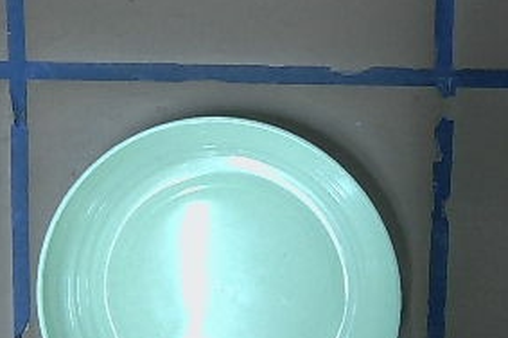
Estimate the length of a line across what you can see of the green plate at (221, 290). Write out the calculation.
Real span ≈ 20.7 cm
Opposite edges: (36, 296), (401, 296)
Span in the image = 401 − 36 = 365 px
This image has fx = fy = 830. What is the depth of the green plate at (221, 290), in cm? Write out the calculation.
Distance = focal length × real span ÷ span in the image = 830 × 20.7 ÷ 365 = 47.1 cm
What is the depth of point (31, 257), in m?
0.488
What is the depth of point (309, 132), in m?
0.470
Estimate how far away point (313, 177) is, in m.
0.466
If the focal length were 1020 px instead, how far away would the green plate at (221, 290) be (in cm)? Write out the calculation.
Distance = focal length × real span ÷ span in the image = 1020 × 20.7 ÷ 365 = 57.8 cm
